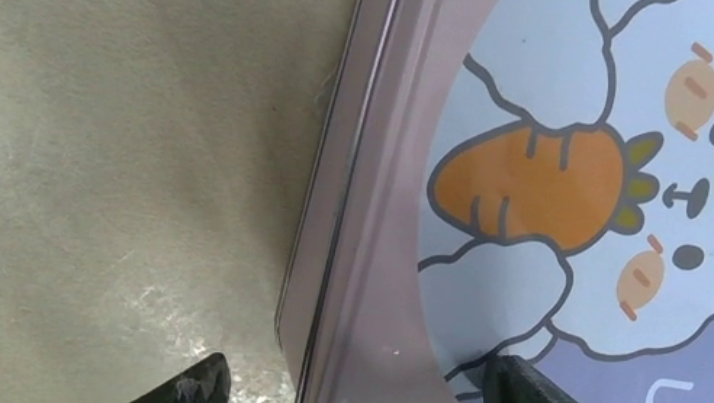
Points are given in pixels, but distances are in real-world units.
distance between point (388, 237) and point (200, 290): 3 inches
point (261, 248) range from camera: 7 inches
shallower of point (200, 290) and point (482, 380): point (482, 380)
point (70, 192) distance from point (482, 380): 5 inches
camera depth of point (70, 192): 7 inches
point (189, 328) z distance from camera: 8 inches
depth reading for point (549, 179): 5 inches
Euclidean distance point (261, 248) to point (549, 179): 4 inches
